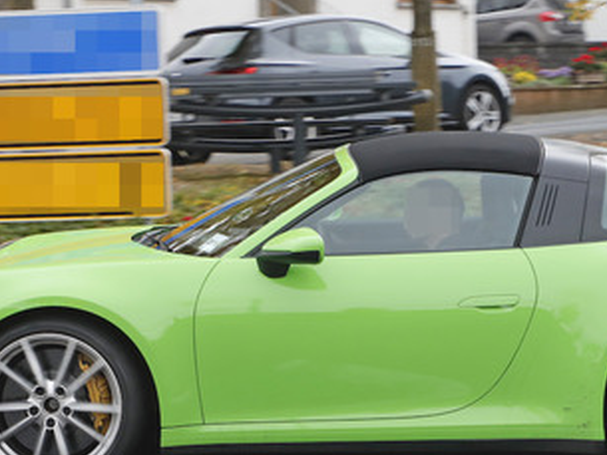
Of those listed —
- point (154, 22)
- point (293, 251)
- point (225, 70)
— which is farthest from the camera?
point (225, 70)

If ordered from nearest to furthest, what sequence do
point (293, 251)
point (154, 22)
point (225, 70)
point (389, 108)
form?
point (293, 251), point (154, 22), point (389, 108), point (225, 70)

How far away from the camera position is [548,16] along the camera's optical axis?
30.3m

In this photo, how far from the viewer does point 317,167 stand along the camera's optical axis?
6.46 meters

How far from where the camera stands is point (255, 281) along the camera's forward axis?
18.9 ft

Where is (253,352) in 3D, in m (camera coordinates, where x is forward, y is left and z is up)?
(5.72, 0.18, -0.45)

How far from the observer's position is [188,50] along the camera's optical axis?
1556 centimetres

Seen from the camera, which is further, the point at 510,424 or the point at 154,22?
the point at 154,22

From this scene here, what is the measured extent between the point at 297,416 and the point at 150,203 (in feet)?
11.2

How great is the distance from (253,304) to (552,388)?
1.11 m

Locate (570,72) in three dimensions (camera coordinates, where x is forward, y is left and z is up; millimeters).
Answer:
(27623, -4664, 2715)

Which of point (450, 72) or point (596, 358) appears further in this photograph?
point (450, 72)

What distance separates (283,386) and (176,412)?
40 centimetres

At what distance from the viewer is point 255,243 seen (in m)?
5.87

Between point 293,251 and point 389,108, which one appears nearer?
point 293,251

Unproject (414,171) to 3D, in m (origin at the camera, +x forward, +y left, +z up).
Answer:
(5.98, -0.42, 0.21)

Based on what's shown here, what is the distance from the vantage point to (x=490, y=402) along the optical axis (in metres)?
5.72

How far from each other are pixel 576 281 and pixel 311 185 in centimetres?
111

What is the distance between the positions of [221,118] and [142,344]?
7.54 metres

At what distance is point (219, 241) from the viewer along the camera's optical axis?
239 inches

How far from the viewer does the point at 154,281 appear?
230 inches

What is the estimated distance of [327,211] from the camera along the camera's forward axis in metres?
5.93

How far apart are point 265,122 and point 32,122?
14.1 feet
